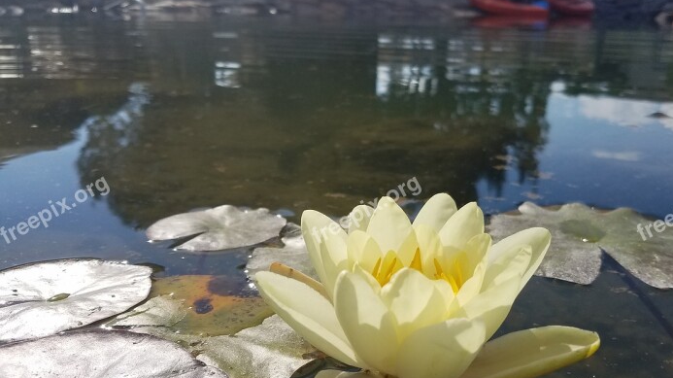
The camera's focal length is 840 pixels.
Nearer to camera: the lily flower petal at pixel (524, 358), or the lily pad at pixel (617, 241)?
The lily flower petal.
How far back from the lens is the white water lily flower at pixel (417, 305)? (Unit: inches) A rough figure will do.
Its depth is about 11 inches.
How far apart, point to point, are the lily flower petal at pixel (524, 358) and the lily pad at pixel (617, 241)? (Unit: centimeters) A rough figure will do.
I get 15 centimeters.
